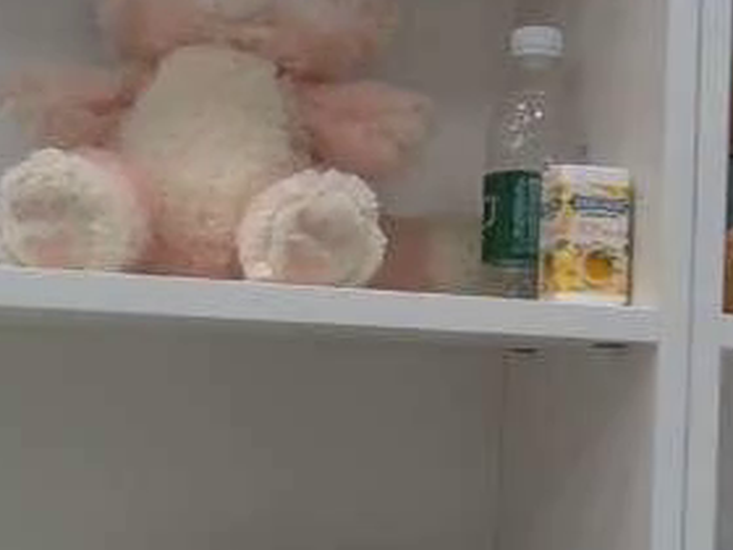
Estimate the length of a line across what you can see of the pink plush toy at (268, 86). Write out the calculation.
Physical size ≈ 23.3 cm
Edges: (23, 71), (423, 97)
Size in pixels = √((423 − 23)² + (97 − 71)²) = 401 px
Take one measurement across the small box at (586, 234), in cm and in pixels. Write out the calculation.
Physical size ≈ 4.9 cm
Edges: (540, 234), (629, 234)
Size in pixels = 629 − 540 = 89 px
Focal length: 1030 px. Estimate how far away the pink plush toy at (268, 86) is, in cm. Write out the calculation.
Distance from the camera = focal length × physical size ÷ size in pixels = 1030 × 23.3 ÷ 401 = 59.8 cm
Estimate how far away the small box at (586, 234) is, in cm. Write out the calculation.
Distance from the camera = focal length × physical size ÷ size in pixels = 1030 × 4.9 ÷ 89 = 56.7 cm
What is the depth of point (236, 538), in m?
0.71
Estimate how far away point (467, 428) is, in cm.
76.1
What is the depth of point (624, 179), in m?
0.57
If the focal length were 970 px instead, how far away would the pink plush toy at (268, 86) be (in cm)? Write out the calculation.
Distance from the camera = focal length × physical size ÷ size in pixels = 970 × 23.3 ÷ 401 = 56.4 cm
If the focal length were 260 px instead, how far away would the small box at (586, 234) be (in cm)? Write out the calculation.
Distance from the camera = focal length × physical size ÷ size in pixels = 260 × 4.9 ÷ 89 = 14.3 cm
